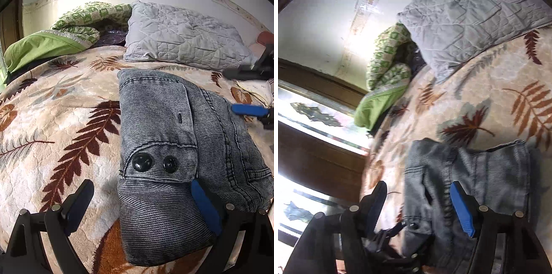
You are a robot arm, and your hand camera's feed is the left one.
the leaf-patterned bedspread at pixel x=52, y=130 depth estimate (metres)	0.166
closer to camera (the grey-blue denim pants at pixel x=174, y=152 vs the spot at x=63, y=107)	grey-blue denim pants at pixel x=174, y=152
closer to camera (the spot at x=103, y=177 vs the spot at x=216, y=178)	spot at x=216, y=178
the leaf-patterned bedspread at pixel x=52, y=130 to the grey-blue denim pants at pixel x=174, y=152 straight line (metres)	0.173
